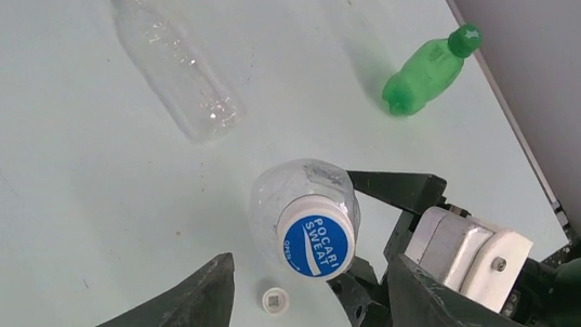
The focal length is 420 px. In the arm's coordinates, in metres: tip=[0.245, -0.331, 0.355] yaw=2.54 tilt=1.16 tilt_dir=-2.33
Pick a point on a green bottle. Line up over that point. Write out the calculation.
Green bottle: pixel (435, 64)
Where the gripper would land: (212, 307)
Offset right in the image ≈ 0.232 m
Offset up in the image ≈ 0.276 m
Image right, in the arm's axes = (cos(yaw), sin(yaw)) = (cos(2.54), sin(2.54)) = (-0.824, 0.566)
Image up, in the arm's axes = (-sin(yaw), cos(yaw)) = (-0.566, -0.824)
Move = offset right × image right + offset up × image up = 0.232 × (-0.824, 0.566) + 0.276 × (-0.566, -0.824) = (-0.347, -0.096) m
Goal = tip + move = (0.245, -0.331) + (-0.347, -0.096) = (-0.102, -0.427) m
Distance to move = √((-0.347)² + (-0.096)²) = 0.360 m
Lined up before the move (within 0.02 m)? 0.360 ≥ 0.02, so no
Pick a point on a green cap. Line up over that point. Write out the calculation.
Green cap: pixel (466, 39)
Where the gripper would land: (212, 307)
Offset right in the image ≈ 0.238 m
Offset up in the image ≈ 0.276 m
Image right, in the arm's axes = (cos(yaw), sin(yaw)) = (cos(2.54), sin(2.54)) = (-0.824, 0.566)
Image up, in the arm's axes = (-sin(yaw), cos(yaw)) = (-0.566, -0.824)
Move = offset right × image right + offset up × image up = 0.238 × (-0.824, 0.566) + 0.276 × (-0.566, -0.824) = (-0.352, -0.093) m
Goal = tip + move = (0.245, -0.331) + (-0.352, -0.093) = (-0.107, -0.424) m
Distance to move = √((-0.352)² + (-0.093)²) = 0.364 m
Lined up before the move (within 0.02 m)? 0.364 ≥ 0.02, so no
